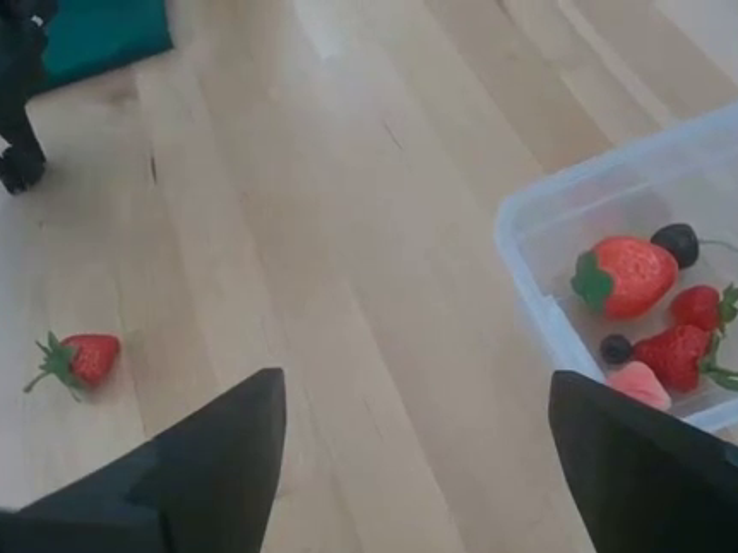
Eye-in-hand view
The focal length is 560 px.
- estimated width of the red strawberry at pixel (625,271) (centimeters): 4.4
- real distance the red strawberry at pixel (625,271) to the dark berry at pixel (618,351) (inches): 1.8
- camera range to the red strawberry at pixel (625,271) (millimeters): 276
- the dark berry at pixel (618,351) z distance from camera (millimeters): 292
